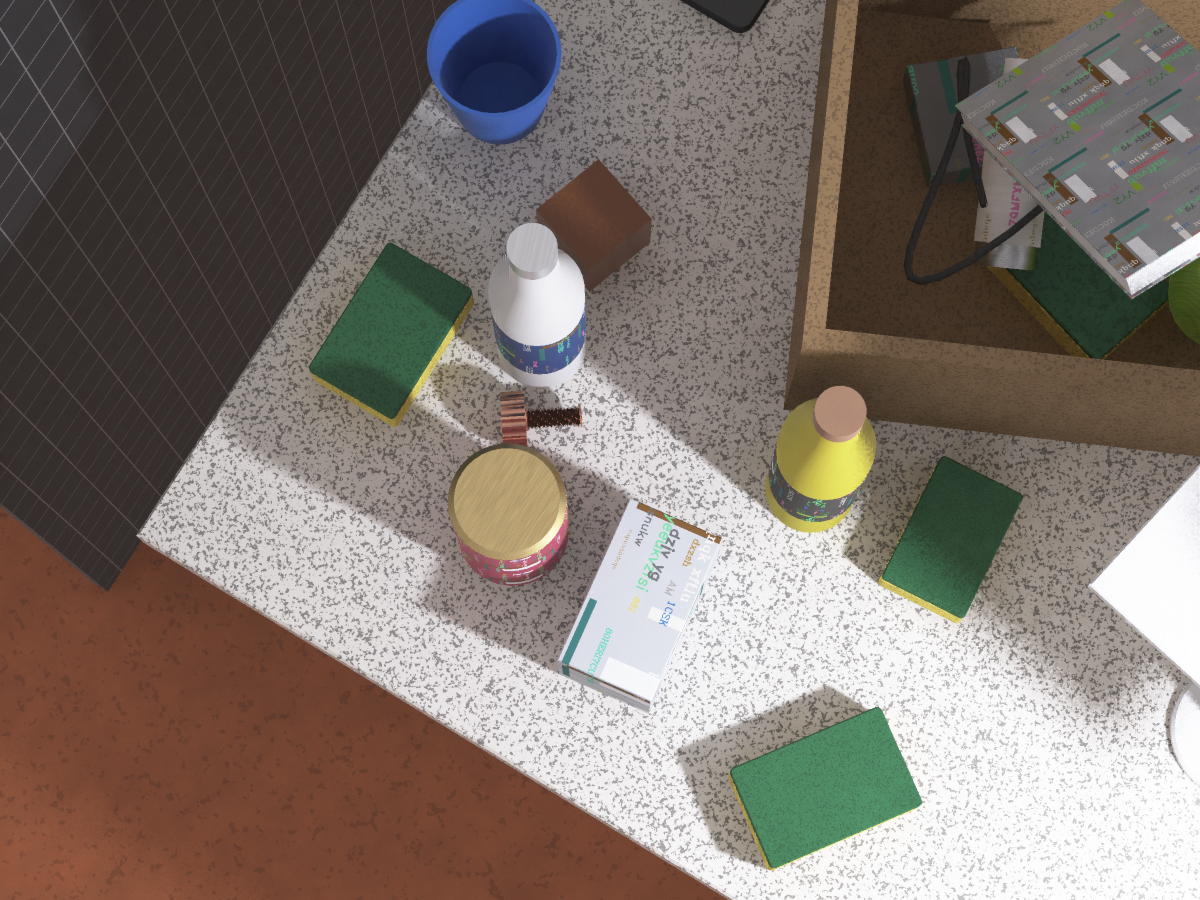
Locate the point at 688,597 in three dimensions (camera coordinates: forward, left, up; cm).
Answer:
(164.0, -5.6, -9.3)

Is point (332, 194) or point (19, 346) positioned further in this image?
point (332, 194)

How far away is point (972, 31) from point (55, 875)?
1345 millimetres

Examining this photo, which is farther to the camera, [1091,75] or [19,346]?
[19,346]

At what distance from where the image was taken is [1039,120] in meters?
1.623

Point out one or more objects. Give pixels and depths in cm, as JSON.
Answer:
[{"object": "box", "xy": [639, 605], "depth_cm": 163.9}, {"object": "sponge", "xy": [392, 334], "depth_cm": 172.0}]

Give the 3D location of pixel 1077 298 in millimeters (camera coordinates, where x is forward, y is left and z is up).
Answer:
(1716, -315, 100)

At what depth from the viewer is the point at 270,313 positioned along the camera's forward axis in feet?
8.710

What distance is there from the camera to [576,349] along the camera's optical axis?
1.689m

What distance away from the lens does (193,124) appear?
2.119m

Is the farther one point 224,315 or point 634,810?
point 224,315

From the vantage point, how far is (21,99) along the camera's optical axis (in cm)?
176.6

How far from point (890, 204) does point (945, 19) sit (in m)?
0.139

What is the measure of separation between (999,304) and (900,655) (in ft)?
0.813

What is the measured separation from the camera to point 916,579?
1.686 meters

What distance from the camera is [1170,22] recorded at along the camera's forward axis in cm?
175.5

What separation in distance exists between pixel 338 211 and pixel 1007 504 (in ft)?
3.795

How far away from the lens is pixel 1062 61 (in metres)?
1.648
